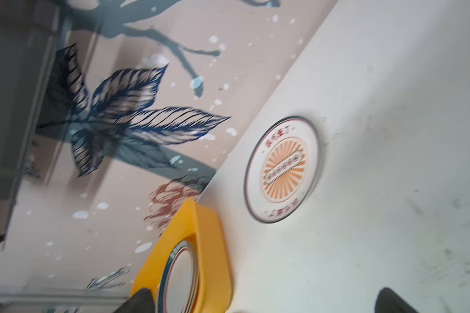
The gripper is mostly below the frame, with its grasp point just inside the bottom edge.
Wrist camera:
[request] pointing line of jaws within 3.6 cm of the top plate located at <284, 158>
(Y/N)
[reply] N
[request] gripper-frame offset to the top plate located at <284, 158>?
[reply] 3.9 cm to the right, then 7.2 cm down, then 30.1 cm forward
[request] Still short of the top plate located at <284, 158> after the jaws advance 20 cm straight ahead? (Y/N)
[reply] Y
